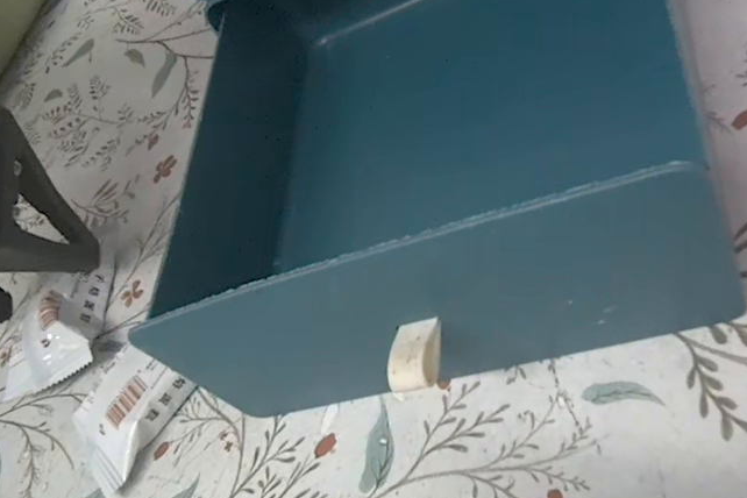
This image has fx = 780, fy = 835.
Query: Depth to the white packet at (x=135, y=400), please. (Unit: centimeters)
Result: around 32.2 cm
